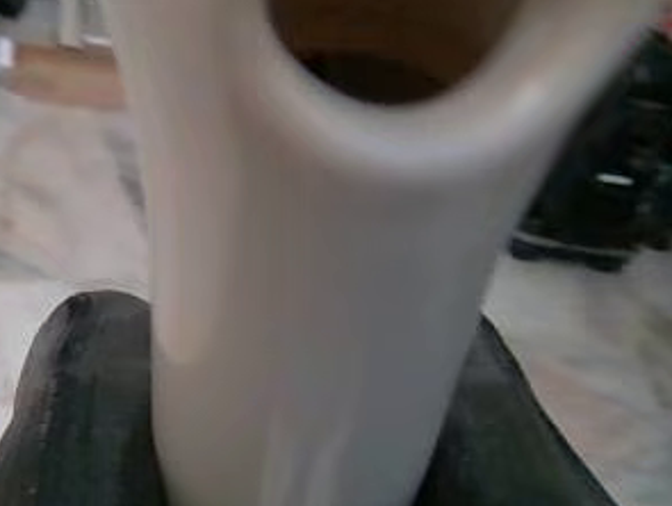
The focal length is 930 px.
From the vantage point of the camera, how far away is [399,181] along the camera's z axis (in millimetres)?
65

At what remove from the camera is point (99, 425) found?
0.066 m

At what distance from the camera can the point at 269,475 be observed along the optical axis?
6.2 centimetres

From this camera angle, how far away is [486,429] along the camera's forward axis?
0.072 m

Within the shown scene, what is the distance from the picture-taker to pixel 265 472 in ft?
0.203
